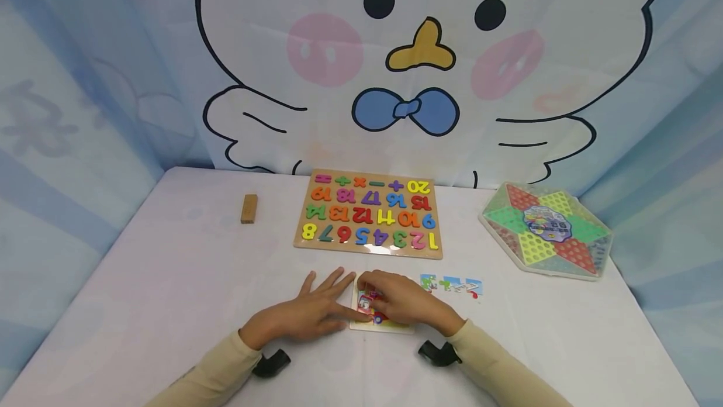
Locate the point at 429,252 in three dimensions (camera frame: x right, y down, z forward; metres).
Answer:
(0.138, 0.111, 0.573)

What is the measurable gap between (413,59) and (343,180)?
1.039 feet

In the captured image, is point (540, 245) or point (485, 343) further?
point (540, 245)

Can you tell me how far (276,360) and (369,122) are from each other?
0.471 metres

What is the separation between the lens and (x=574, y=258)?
0.574 meters

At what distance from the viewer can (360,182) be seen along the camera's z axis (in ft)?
2.226

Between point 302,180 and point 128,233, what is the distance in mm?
358

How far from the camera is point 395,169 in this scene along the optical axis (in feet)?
2.232

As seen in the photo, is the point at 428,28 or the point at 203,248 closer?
the point at 428,28

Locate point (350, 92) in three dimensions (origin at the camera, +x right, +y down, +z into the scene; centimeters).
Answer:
(-2.0, -21.7, 50.3)

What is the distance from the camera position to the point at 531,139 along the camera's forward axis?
0.586m

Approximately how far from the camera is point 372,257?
1.835 ft

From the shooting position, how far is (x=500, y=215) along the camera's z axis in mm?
637

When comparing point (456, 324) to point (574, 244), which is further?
point (574, 244)

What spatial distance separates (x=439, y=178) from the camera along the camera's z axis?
686 mm

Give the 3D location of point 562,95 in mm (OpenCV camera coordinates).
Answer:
(358, -214, 504)

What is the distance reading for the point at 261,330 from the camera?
38.3 centimetres

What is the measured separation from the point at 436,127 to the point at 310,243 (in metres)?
0.354

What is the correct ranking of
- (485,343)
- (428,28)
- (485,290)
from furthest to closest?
1. (485,290)
2. (428,28)
3. (485,343)

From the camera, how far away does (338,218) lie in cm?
60.6

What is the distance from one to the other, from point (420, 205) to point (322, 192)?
22.7 centimetres

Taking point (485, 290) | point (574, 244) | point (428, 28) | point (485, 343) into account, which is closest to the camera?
point (485, 343)

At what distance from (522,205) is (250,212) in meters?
0.611
